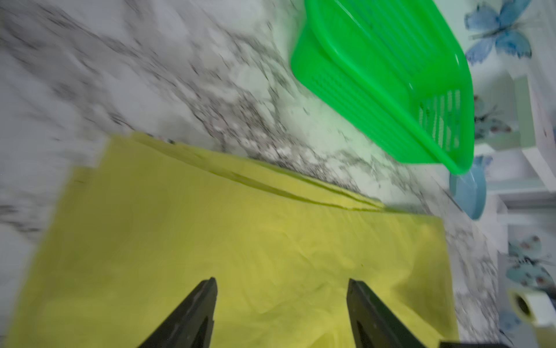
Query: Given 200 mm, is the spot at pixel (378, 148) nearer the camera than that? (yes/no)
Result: no
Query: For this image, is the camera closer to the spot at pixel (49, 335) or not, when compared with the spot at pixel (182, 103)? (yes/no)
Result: yes
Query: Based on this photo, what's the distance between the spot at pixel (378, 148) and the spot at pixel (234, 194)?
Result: 308 mm
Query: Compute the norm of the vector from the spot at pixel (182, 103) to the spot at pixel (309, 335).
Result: 273 mm
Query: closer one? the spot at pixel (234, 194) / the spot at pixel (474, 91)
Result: the spot at pixel (234, 194)
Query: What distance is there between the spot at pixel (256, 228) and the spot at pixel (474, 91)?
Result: 568 mm
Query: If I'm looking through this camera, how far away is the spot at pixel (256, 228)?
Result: 189 mm
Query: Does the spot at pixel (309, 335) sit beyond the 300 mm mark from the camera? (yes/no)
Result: no
